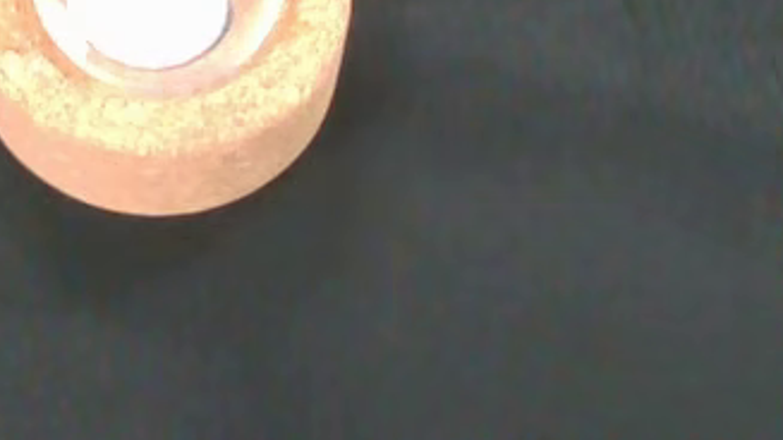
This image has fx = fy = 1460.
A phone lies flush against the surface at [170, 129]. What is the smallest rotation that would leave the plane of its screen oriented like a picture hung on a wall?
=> 85 degrees
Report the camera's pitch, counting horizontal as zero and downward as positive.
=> 66 degrees
